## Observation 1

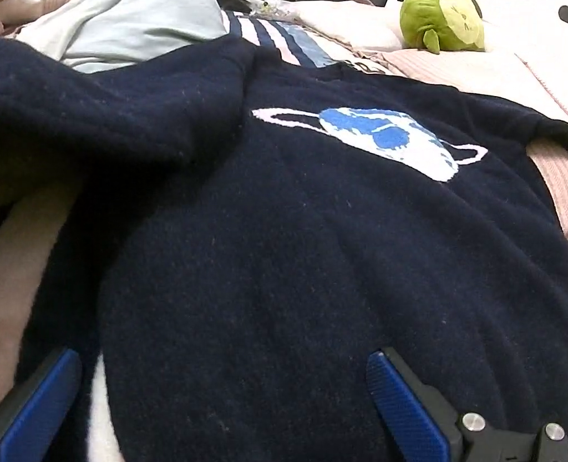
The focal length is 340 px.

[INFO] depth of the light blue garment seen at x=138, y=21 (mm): 303
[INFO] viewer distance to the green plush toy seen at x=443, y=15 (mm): 630
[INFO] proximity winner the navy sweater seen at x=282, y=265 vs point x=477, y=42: navy sweater seen at x=282, y=265
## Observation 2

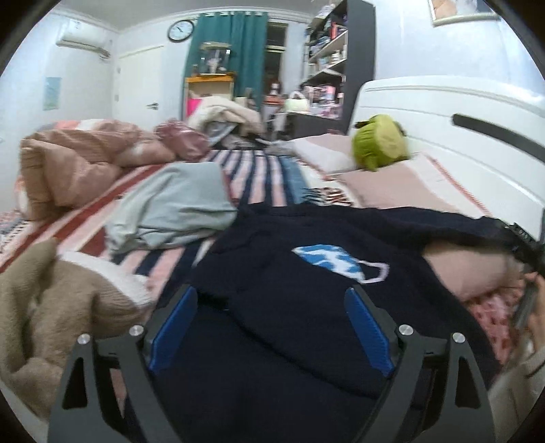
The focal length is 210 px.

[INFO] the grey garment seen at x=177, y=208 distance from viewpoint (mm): 370
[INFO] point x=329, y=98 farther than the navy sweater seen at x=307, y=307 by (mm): 1514
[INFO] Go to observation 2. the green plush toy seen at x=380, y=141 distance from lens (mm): 660
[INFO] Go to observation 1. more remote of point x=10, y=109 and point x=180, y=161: point x=180, y=161
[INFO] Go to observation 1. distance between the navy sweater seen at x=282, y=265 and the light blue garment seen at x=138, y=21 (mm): 336
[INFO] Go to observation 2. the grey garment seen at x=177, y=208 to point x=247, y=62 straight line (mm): 2864
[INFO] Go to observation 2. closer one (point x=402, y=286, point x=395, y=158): point x=402, y=286
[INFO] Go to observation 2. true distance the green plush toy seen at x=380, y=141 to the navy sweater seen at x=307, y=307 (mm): 696
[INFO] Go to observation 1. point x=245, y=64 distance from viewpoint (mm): 323
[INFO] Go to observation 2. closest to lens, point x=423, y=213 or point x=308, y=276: point x=308, y=276
